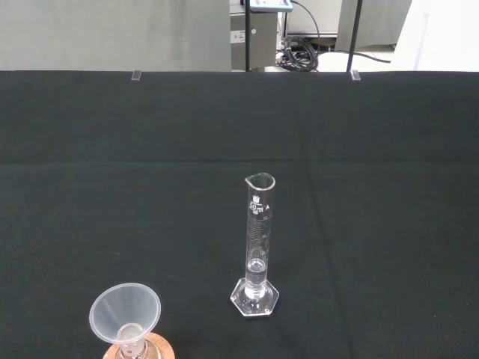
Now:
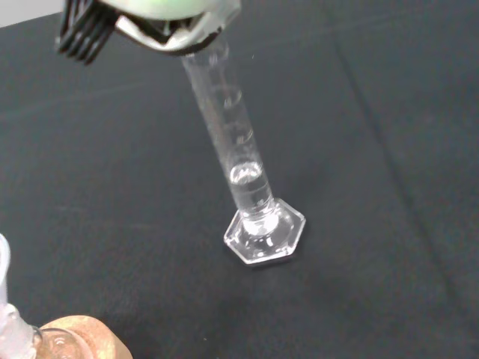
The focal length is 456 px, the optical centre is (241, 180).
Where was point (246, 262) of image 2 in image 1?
[243, 314]
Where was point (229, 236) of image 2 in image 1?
[233, 296]
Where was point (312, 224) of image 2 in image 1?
[282, 298]
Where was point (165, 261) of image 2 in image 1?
[192, 305]
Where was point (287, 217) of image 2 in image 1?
[269, 291]
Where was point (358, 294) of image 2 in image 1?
[304, 344]
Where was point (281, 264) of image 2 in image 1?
[263, 319]
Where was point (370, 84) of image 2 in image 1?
[325, 210]
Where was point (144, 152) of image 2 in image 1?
[174, 223]
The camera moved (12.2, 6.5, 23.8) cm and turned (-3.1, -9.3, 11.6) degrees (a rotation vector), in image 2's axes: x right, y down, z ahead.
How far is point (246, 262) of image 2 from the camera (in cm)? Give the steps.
Match in image 1: (243, 314)
Lens distortion: small
With the camera's turn undone = (243, 314) rotated by (3.1, 9.3, -11.6) degrees = (341, 279)
Parallax in x = 341 - 246 = 95 px
Pixels from centre = 341 - 241 = 100 px
Depth = (focal length * move right - pixels from centre * move ahead) / parallax = (456 * 12.2 - 100 * 23.8) / 95 = (5563.2 - 2380) / 95 = 3183.2 / 95 = 33.5 cm
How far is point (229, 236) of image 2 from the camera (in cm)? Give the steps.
Match in image 1: (233, 296)
Lens distortion: small
With the camera's turn undone = (233, 296) rotated by (3.1, 9.3, -11.6) degrees = (328, 263)
Parallax in x = 328 - 229 = 99 px
Pixels from centre = 328 - 241 = 87 px
Depth = (focal length * move right - pixels from centre * move ahead) / parallax = (456 * 12.2 - 87 * 23.8) / 99 = (5563.2 - 2070.6) / 99 = 3492.6 / 99 = 35.3 cm
